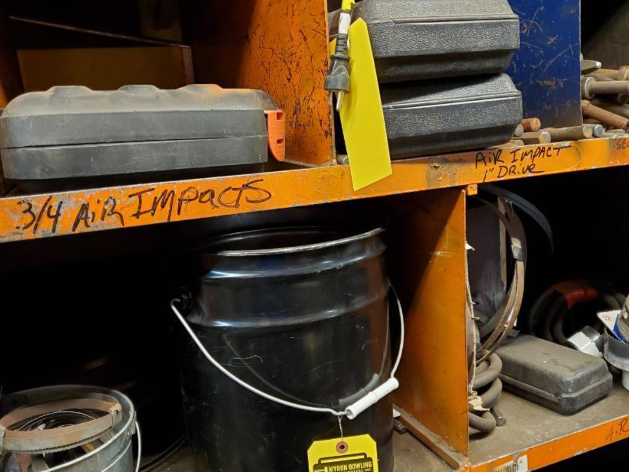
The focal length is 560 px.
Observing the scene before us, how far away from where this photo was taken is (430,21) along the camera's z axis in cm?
66

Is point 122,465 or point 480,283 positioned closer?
point 122,465

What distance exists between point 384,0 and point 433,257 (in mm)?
383

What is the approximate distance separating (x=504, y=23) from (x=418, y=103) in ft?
0.49

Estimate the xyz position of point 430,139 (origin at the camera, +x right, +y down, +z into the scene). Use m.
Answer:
(0.15, -0.12, 0.71)

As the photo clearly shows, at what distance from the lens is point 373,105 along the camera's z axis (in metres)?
0.66

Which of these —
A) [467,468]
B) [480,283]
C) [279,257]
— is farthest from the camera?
[480,283]

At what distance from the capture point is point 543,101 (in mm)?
961

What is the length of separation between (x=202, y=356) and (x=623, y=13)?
1.14 metres

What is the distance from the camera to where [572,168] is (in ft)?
2.71

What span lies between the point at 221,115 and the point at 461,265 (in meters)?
0.40

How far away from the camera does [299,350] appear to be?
0.72 m

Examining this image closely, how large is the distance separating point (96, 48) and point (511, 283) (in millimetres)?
1081

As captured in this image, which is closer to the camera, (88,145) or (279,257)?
(88,145)

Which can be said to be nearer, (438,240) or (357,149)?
(357,149)

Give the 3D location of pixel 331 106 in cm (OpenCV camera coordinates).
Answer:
(2, -16, 70)

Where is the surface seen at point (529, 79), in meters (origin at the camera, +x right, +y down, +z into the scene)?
(0.38, -0.28, 0.98)

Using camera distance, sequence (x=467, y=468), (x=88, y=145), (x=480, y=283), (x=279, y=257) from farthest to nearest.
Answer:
(x=480, y=283)
(x=467, y=468)
(x=279, y=257)
(x=88, y=145)

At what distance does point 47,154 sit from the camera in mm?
575

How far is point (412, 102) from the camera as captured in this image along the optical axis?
693 millimetres

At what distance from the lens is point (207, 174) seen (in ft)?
2.15

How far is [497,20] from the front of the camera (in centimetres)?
69

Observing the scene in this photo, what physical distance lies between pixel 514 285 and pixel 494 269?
0.67 feet
